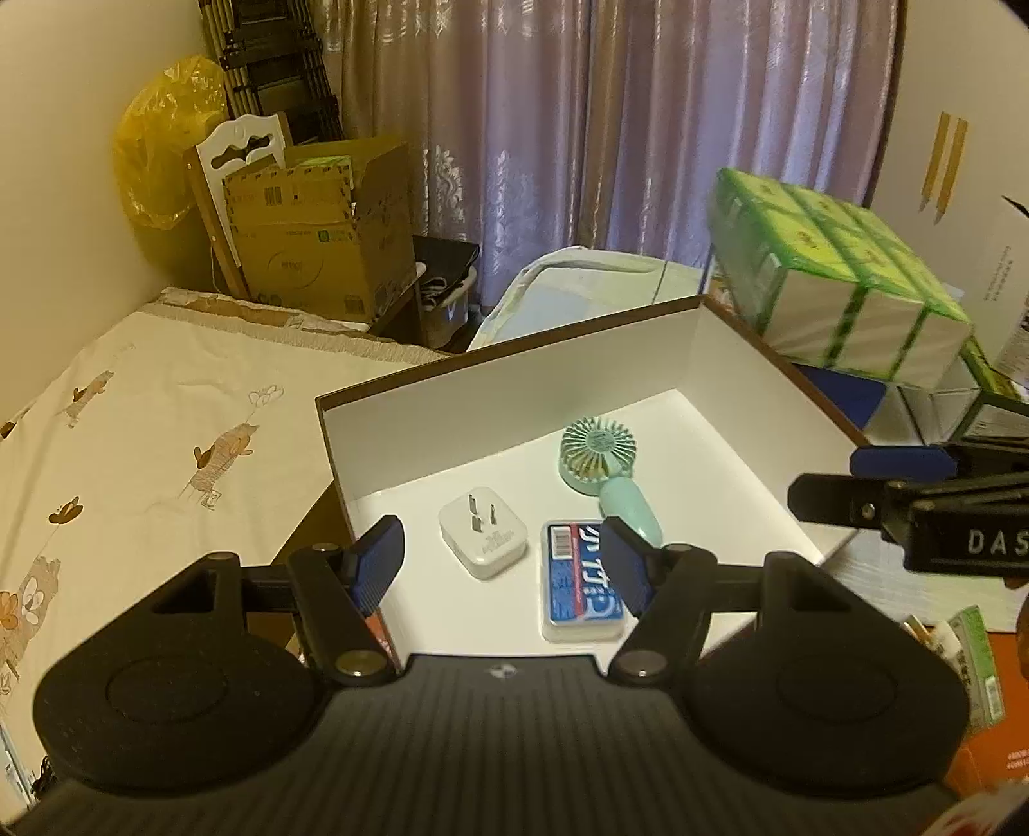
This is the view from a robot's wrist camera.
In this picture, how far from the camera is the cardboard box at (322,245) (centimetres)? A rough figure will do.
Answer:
100 centimetres
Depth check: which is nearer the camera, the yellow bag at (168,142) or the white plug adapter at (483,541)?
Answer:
the white plug adapter
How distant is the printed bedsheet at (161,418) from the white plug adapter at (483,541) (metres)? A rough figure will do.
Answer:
0.87 metres
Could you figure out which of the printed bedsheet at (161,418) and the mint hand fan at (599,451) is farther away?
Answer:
the printed bedsheet
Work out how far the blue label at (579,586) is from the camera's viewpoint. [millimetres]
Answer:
302 millimetres
